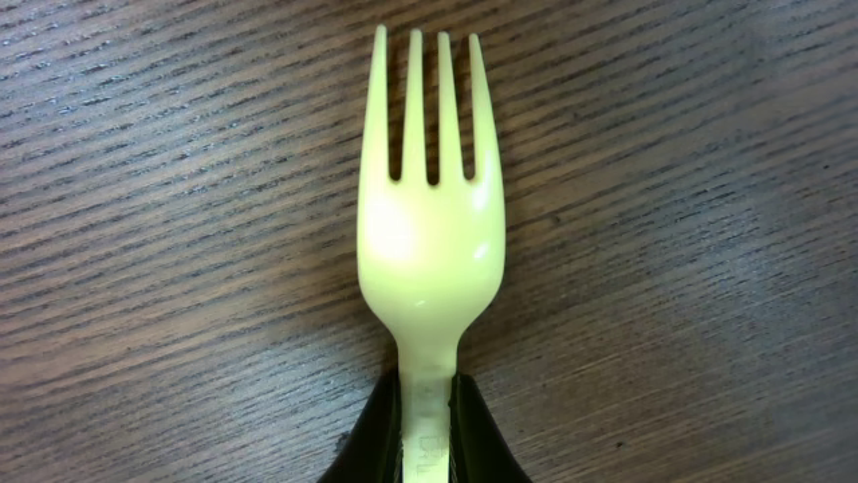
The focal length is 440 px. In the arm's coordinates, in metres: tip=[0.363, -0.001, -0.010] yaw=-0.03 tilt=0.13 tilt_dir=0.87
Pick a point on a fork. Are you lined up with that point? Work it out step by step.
Fork: pixel (431, 226)
Where the gripper would land: (425, 396)
Gap right in the picture ~ 0.001 m
Gap up in the picture ~ 0.041 m
Picture right, in the arm's axes = (cos(yaw), sin(yaw)) = (cos(-0.03), sin(-0.03)) = (1.000, -0.030)
Picture up, in the arm's axes = (-sin(yaw), cos(yaw)) = (0.030, 1.000)
Move = gap right * picture right + gap up * picture up = 0.001 * (1.000, -0.030) + 0.041 * (0.030, 1.000) = (0.002, 0.041) m
Target = tip + move = (0.363, -0.001) + (0.002, 0.041) = (0.365, 0.040) m
Distance to move = sqrt(0.002**2 + 0.041**2) = 0.041 m
Lined up (within 0.02 m)? 0.041 >= 0.02, so no
